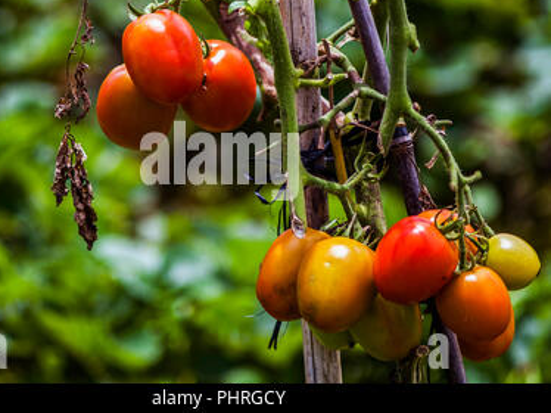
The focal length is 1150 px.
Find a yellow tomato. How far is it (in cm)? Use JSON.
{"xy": [336, 283], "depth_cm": 68.7}
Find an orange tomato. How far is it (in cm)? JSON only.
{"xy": [283, 273], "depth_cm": 71.9}
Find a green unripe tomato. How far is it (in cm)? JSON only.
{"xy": [513, 260], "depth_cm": 72.2}
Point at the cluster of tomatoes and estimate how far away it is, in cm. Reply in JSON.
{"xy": [395, 286], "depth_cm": 68.5}
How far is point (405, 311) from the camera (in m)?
0.716
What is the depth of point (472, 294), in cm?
69.3
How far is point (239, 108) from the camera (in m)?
0.763
